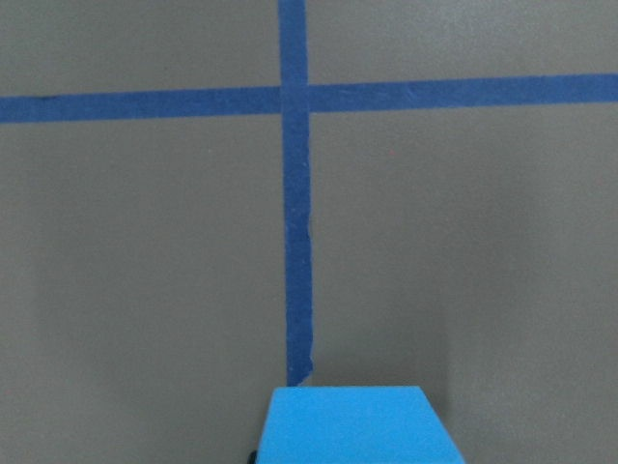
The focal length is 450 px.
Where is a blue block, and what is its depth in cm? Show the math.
Location: (316, 424)
Opposite edges: (265, 425), (441, 425)
Apparent size = 441 − 265 = 176 px
True size ≈ 4.8 cm
Distance from the camera = focal length × true size ÷ apparent size = 450 × 4.8 ÷ 176 = 12.3 cm
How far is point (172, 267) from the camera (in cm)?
16.7
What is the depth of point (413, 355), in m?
0.162
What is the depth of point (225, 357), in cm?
16.7
